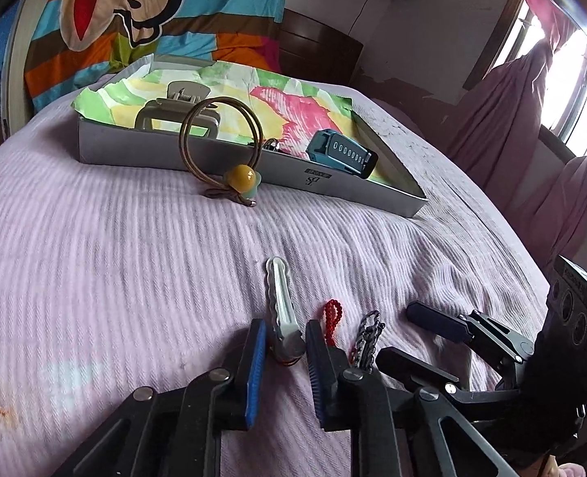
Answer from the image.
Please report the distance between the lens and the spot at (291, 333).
10.7 cm
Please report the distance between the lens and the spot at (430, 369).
10.7 cm
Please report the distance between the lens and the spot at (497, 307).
21.1 cm
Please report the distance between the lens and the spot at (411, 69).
112.3 cm
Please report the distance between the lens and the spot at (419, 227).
25.8 cm
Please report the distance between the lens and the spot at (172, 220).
12.2 cm
